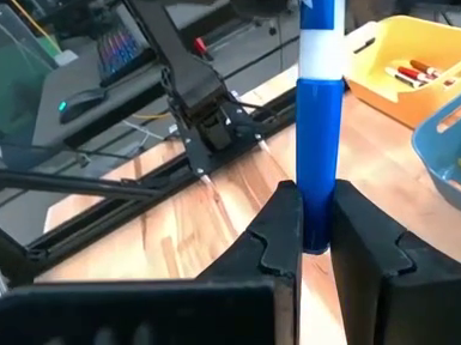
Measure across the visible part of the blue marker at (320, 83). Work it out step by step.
Actual span ≈ 1.1 cm
Endpoints: (298, 82), (341, 84)
Apparent span = √((341 - 298)² + (84 - 82)²) = 43 px
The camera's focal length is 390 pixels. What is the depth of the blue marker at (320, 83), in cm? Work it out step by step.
Depth = focal length · actual span / apparent span = 390 · 1.1 / 43 = 10.0 cm
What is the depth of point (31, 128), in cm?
230.9
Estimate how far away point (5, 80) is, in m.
2.264
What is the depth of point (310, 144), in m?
0.096
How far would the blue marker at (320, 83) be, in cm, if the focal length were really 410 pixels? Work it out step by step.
Depth = focal length · actual span / apparent span = 410 · 1.1 / 43 = 10.5 cm
